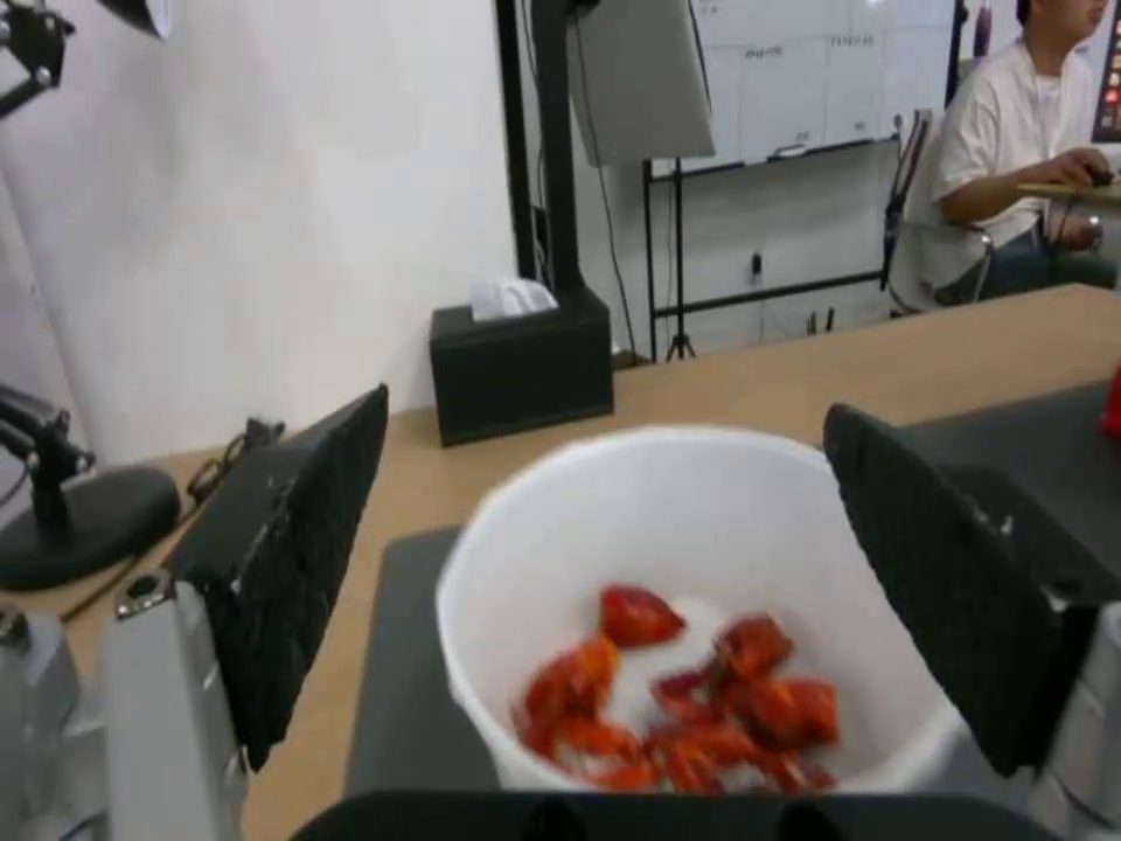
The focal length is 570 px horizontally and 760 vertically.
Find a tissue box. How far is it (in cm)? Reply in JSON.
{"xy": [515, 375], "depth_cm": 63.0}
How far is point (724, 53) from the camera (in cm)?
273.0
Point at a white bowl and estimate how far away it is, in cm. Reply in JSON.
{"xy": [725, 521], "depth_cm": 34.3}
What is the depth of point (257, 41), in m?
0.62
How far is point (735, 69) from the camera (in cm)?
275.6
